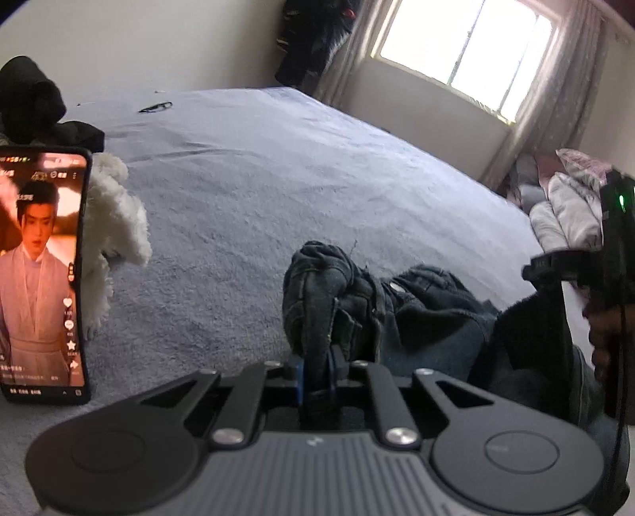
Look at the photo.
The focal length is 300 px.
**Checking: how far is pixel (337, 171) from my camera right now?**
The distance from the camera to pixel (337, 171) is 22.4 in.

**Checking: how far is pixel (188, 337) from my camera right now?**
The distance from the camera to pixel (188, 337) is 7.8 in.

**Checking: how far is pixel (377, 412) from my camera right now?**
The distance from the camera to pixel (377, 412) is 2.7 in.

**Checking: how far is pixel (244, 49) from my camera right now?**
The distance from the camera to pixel (244, 49) is 59.0 in.

